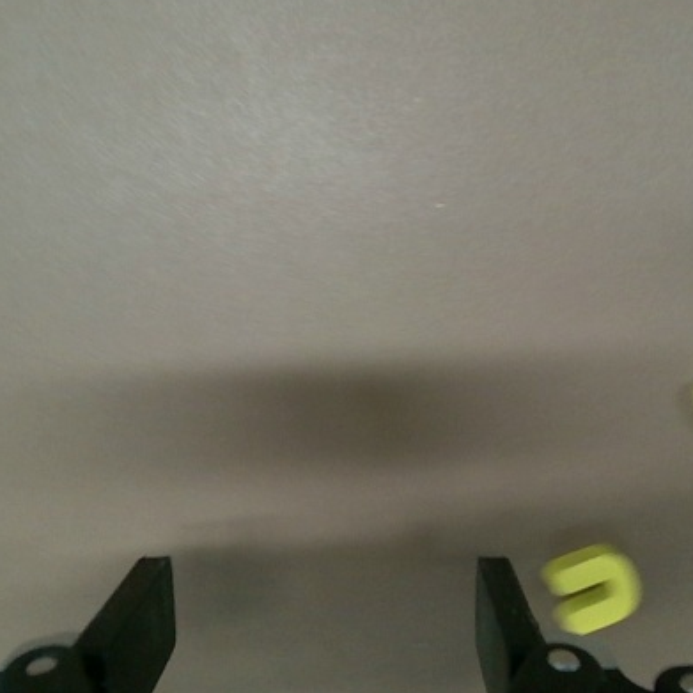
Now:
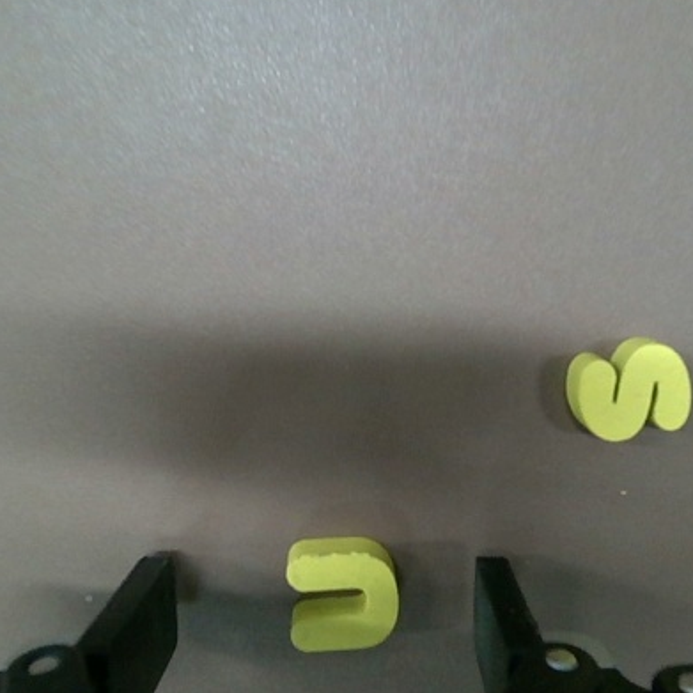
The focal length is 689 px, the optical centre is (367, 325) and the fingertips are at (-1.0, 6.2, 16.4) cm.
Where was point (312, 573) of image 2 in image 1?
[573, 579]
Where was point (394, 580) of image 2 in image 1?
[629, 568]
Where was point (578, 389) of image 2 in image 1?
out of view
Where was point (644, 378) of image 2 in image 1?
out of view
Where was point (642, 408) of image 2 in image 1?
out of view
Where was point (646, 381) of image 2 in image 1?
out of view
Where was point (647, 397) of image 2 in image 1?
out of view
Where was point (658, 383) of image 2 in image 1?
out of view
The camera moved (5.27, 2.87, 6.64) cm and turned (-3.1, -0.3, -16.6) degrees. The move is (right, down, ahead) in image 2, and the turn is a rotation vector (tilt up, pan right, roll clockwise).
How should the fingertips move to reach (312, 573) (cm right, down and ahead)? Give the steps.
In image 1: (573, 579)
Lens distortion: small
Corrected for the turn = (573, 579) rotated by (3.1, 0.3, 16.6) degrees = (498, 586)
Disparity in x = 498 - 312 = 186 px
Pixels from centre = 498 - 367 = 131 px
Depth = (focal length * move right - pixels from centre * move ahead) / disparity = (689 * 5.27 - 131 * 6.64) / 186 = (3631.03 - 869.84) / 186 = 2761.19 / 186 = 14.8 cm
Right of the camera = (x - centre x) * depth / focal length = (312 - 367) * 14.8 / 689 = -1.2 cm
Down from the camera = (y - centre y) * depth / focal length = (573 - 325) * 14.8 / 689 = 5.3 cm
Offset = (right, down, depth) - fingertips = (-1.2, 5.3, 14.8) - (-1.0, 6.2, 16.4) = (-0.2, -0.9, -1.6) cm
Between the fingers? yes
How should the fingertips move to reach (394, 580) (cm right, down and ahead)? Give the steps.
In image 1: (629, 568)
Lens distortion: small
Corrected for the turn = (629, 568) rotated by (3.1, 0.3, 16.6) degrees = (554, 591)
Disparity in x = 554 - 394 = 160 px
Pixels from centre = 554 - 367 = 187 px
Depth = (focal length * move right - pixels from centre * move ahead) / disparity = (689 * 5.27 - 187 * 6.64) / 160 = (3631.03 - 1241.68) / 160 = 2389.35 / 160 = 14.9 cm
Right of the camera = (x - centre x) * depth / focal length = (394 - 367) * 14.9 / 689 = 0.6 cm
Down from the camera = (y - centre y) * depth / focal length = (580 - 325) * 14.9 / 689 = 5.5 cm
Offset = (right, down, depth) - fingertips = (0.6, 5.5, 14.9) - (-1.0, 6.2, 16.4) = (1.6, -0.7, -1.5) cm
Between the fingers? yes
